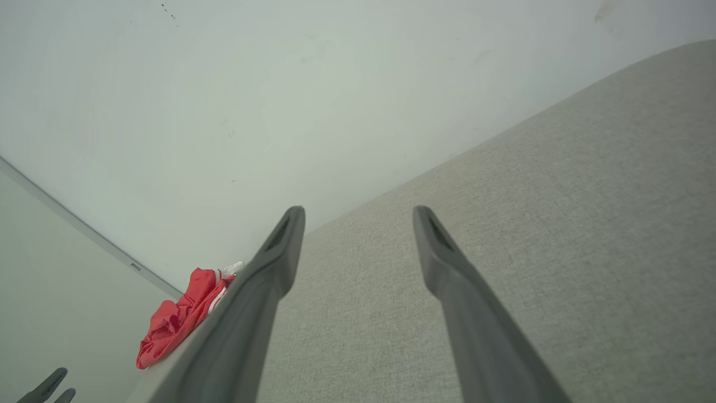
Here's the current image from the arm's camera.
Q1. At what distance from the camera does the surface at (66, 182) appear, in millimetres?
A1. Approx. 829 millimetres.

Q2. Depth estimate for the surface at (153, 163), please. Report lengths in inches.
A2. Approx. 29.4 inches.

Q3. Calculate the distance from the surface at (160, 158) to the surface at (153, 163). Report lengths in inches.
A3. Approx. 1.4 inches.

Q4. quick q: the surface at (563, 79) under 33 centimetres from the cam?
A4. Nope.

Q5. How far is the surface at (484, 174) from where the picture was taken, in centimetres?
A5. Approx. 33.7 centimetres.

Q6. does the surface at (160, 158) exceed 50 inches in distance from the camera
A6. Nope.

